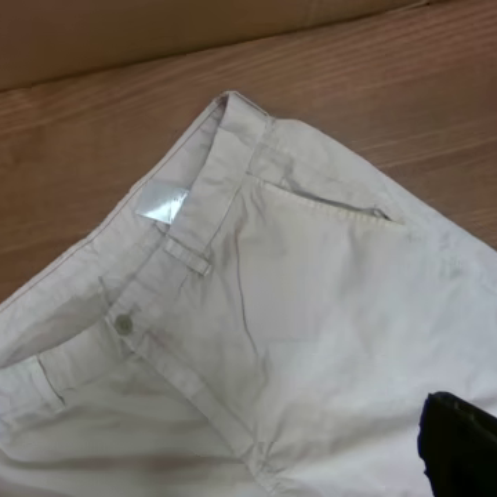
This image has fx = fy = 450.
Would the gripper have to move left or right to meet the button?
left
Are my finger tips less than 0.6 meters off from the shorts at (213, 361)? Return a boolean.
true
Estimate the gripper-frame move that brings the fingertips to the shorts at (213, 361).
right: 0.003 meters / down: 0.201 meters / forward: 0.254 meters
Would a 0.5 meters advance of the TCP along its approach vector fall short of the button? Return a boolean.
false
